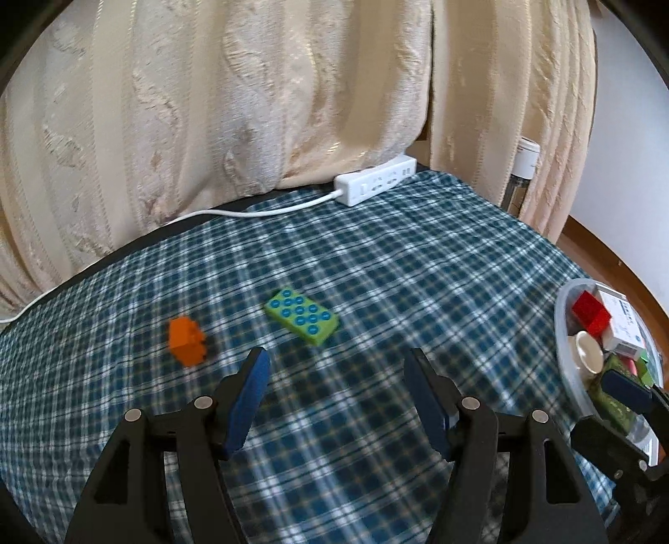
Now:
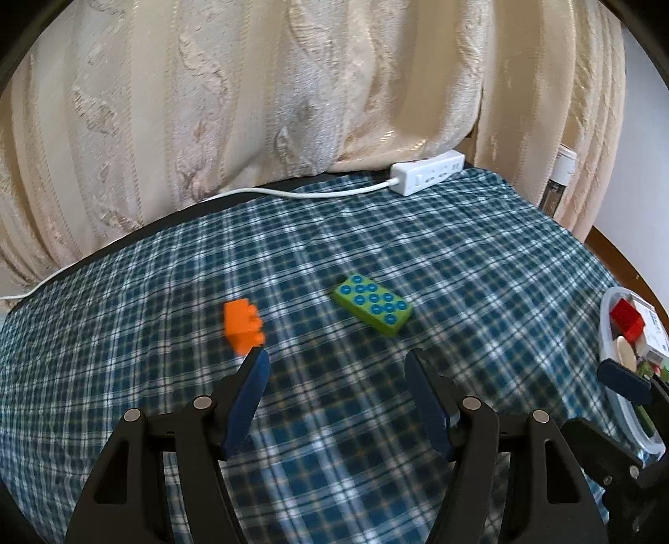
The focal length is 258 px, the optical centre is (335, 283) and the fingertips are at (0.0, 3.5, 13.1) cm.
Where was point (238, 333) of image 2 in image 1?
[178, 347]
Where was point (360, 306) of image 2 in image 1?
[286, 319]
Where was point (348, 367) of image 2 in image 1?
[275, 375]
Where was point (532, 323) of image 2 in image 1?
[472, 325]
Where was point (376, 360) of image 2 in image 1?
[301, 368]
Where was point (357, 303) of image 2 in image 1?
[284, 316]
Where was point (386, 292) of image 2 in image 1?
[312, 304]
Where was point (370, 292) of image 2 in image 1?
[296, 305]
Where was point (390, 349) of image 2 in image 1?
[315, 357]
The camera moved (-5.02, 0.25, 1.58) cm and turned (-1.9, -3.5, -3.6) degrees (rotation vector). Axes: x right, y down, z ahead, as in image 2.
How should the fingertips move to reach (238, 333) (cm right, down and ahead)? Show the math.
In image 1: (178, 347)
Lens distortion: too large to triangulate
Estimated depth ~ 17.0 cm
Right of the camera ~ -6.8 cm
Down from the camera ~ 3.5 cm
Offset = (right, down, depth) - fingertips = (-6.8, 3.5, 17.0) - (0.0, 3.5, 13.1) = (-6.8, 0.0, 3.9) cm
Between the fingers? no
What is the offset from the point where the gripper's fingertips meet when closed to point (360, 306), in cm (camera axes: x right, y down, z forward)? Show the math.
In image 1: (286, 319)
Lens distortion: small
Without the rotation = (286, 319) rotated by (1.9, 3.5, 3.6) degrees = (300, 307)
Shift in x = 300 - 360 = -60 px
Pixels from centre = 300 - 335 = -35 px
Depth = (focal length * move right - pixels from centre * move ahead) / shift = (258 * (-5.02) - (-35) * 1.58) / (-60) = (-1295.16 - (-55.3)) / (-60) = -1239.86 / (-60) = 20.7 cm
Right of the camera = (x - centre x) * depth / focal length = (360 - 335) * 20.7 / 258 = 2.0 cm
Down from the camera = (y - centre y) * depth / focal length = (306 - 283) * 20.7 / 258 = 1.8 cm
Offset = (right, down, depth) - fingertips = (2.0, 1.8, 20.7) - (0.0, 3.5, 13.1) = (2.0, -1.7, 7.6) cm
Between the fingers? no
